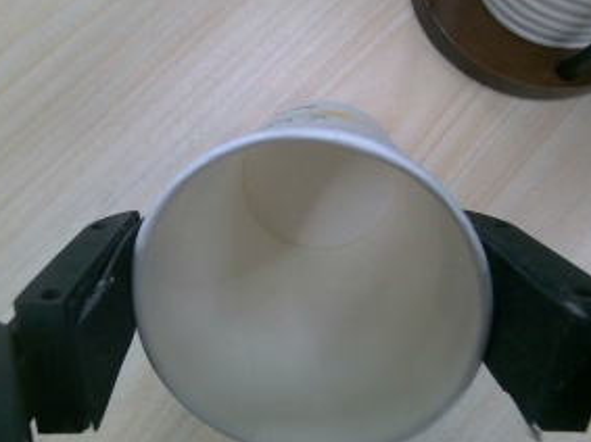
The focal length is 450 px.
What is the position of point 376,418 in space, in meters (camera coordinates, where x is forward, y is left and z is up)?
(0.086, -0.015, -0.036)

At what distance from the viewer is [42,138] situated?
0.173m

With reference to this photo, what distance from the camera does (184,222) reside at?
0.309 feet

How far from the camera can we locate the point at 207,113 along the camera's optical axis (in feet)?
0.594

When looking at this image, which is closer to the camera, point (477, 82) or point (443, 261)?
point (443, 261)

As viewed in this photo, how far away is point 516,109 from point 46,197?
0.634 feet

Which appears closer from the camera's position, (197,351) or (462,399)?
(197,351)

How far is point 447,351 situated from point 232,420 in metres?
0.042

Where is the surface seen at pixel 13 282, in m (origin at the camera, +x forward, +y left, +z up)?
(0.166, 0.110, -0.024)

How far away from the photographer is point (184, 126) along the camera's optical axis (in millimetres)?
179

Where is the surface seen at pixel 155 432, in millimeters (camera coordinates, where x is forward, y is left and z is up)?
(165, 52, -79)

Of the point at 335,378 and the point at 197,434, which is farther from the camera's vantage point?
the point at 197,434

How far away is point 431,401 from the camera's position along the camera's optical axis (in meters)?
0.083

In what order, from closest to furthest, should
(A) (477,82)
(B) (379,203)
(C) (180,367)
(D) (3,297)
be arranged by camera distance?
(C) (180,367), (B) (379,203), (D) (3,297), (A) (477,82)

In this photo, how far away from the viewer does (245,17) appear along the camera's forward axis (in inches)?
7.38

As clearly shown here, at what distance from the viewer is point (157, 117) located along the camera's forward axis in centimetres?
17.9

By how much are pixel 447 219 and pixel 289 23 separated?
0.442 ft

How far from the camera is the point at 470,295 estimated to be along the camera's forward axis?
0.278 feet

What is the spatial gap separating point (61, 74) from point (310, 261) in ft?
0.427

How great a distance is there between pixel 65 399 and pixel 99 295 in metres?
0.016

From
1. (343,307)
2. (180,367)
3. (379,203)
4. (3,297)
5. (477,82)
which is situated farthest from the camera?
(477,82)

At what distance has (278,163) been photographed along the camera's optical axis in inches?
5.85

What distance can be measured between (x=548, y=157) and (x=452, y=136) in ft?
0.128
